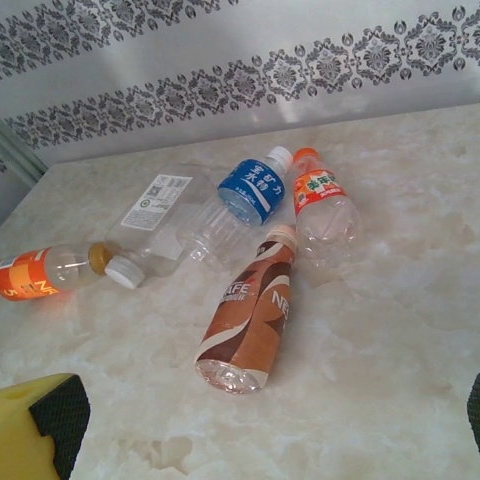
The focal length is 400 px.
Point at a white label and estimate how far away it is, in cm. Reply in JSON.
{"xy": [164, 190], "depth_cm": 47.4}
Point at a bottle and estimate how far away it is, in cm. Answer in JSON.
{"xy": [240, 344], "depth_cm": 29.2}
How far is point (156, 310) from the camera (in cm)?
42.6
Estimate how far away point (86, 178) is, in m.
0.687
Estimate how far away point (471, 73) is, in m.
0.452
